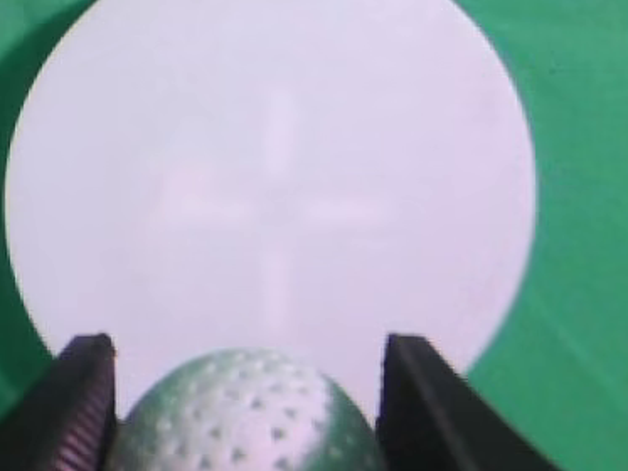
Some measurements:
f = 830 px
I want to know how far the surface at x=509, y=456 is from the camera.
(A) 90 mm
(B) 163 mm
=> (A)
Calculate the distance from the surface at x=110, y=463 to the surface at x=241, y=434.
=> 17 mm
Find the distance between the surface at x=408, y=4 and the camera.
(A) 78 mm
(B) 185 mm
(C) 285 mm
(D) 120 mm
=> (B)
